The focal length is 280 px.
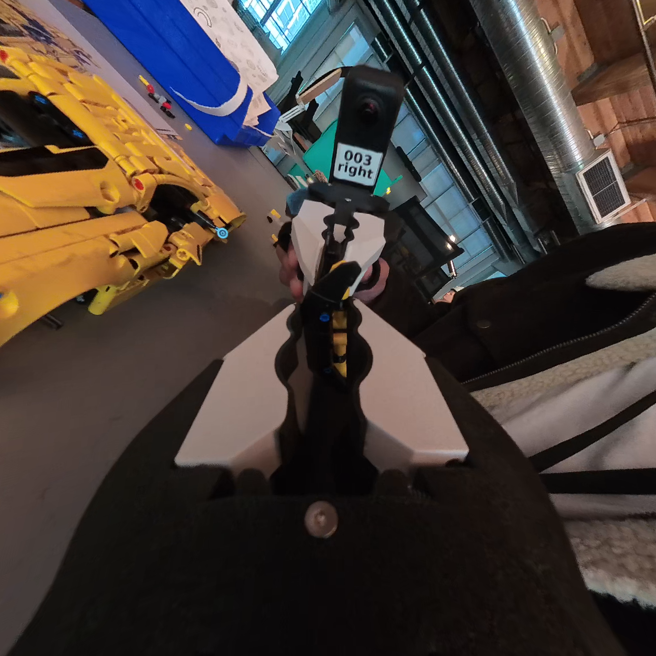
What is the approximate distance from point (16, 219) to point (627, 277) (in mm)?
416

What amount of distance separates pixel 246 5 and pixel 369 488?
23.941 ft

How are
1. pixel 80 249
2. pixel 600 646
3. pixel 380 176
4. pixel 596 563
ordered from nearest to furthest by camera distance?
pixel 600 646 → pixel 80 249 → pixel 596 563 → pixel 380 176

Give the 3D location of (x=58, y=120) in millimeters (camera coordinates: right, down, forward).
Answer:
(-114, -88, 116)

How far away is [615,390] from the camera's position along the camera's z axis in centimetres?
23.0

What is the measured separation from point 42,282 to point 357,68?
231 millimetres

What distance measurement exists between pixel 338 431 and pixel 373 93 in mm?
255

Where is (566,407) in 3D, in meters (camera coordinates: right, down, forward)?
(0.211, 0.070, 0.243)

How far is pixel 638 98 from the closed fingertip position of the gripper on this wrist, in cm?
459.8

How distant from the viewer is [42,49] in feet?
0.792

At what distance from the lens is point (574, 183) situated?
305.2cm

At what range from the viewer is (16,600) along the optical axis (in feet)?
0.268

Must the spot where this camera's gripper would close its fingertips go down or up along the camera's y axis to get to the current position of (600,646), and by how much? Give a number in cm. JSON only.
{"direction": "down", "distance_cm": 6.0}

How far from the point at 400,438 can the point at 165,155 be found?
199mm

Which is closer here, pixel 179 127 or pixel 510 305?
pixel 510 305

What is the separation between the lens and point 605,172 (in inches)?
114.64

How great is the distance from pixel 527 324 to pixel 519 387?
79 mm

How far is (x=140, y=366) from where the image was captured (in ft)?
0.494

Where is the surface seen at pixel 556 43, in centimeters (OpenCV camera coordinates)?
(236.1, -294.4, 284.9)

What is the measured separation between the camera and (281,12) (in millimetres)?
4827

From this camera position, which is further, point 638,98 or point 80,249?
point 638,98

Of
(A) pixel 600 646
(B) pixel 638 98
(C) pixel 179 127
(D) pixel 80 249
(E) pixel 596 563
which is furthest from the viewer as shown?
(B) pixel 638 98

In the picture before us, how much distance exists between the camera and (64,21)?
0.308m

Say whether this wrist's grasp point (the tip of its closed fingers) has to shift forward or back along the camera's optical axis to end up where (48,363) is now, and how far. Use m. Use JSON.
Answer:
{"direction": "back", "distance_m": 0.032}

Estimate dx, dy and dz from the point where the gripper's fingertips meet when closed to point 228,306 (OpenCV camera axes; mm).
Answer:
(-86, -4, 85)

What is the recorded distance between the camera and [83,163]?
0.117m

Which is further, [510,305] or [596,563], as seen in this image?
[510,305]
